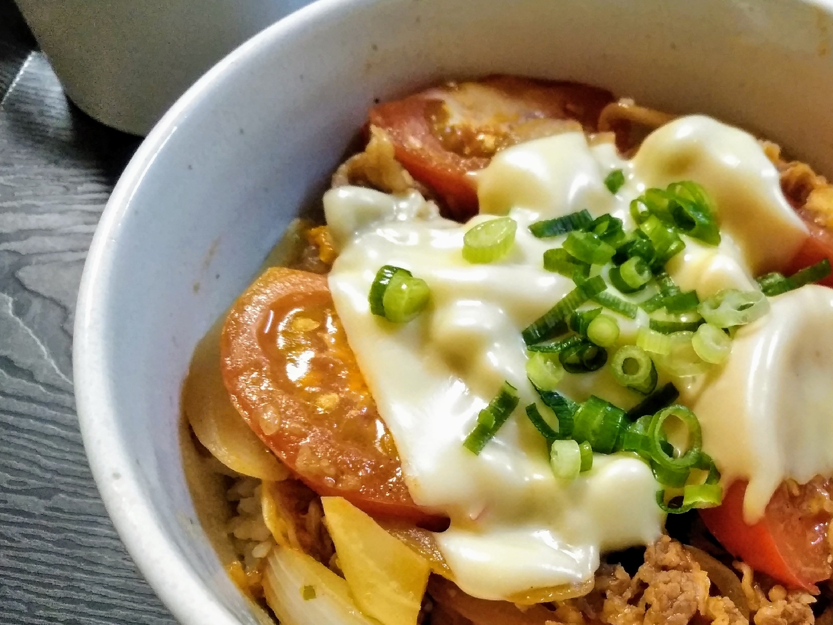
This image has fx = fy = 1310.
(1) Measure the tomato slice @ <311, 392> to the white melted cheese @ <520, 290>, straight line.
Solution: Around 3.7 centimeters.
